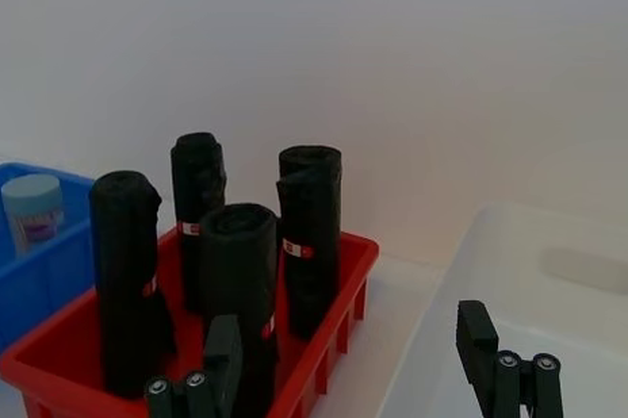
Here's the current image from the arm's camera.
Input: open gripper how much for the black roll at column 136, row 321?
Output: About 3.6 cm
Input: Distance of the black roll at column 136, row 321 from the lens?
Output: About 35.4 cm
